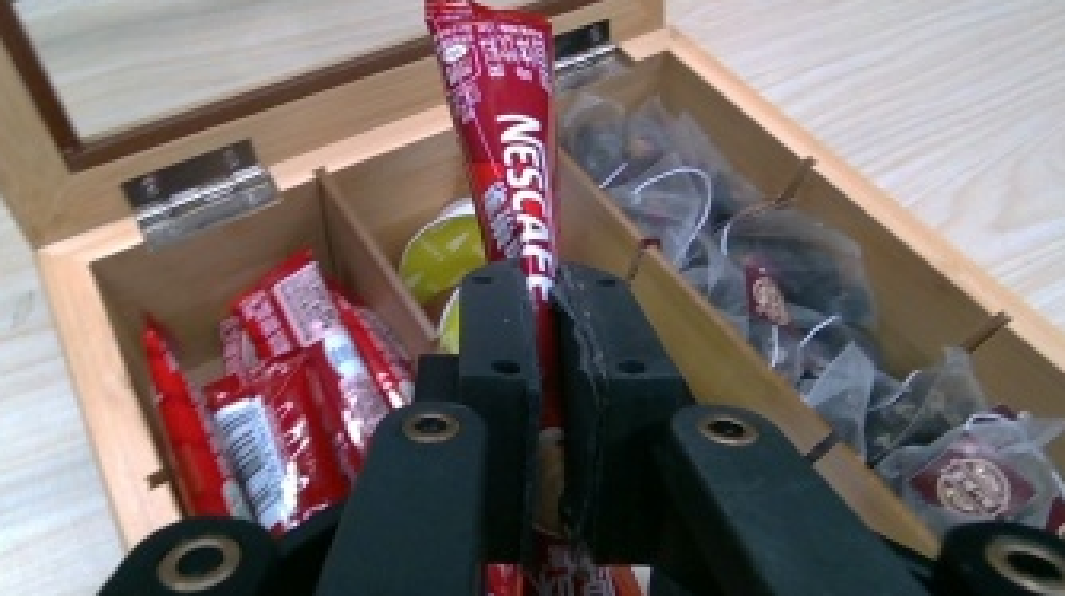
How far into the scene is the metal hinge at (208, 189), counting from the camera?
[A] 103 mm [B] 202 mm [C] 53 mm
B
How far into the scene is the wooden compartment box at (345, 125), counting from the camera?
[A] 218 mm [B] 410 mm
A
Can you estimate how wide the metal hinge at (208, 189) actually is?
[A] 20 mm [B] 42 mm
A
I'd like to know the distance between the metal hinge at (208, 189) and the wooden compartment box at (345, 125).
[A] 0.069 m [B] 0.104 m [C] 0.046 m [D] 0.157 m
C
